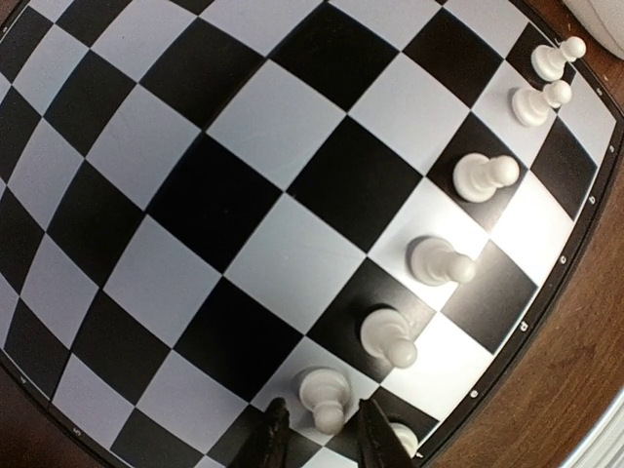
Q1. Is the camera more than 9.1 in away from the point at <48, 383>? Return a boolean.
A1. False

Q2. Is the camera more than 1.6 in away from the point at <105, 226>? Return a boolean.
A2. True

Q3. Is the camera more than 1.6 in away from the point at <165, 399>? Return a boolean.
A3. True

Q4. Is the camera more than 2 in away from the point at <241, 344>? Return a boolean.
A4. True

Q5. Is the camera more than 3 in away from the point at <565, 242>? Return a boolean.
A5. True

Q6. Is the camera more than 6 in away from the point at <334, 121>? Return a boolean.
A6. False

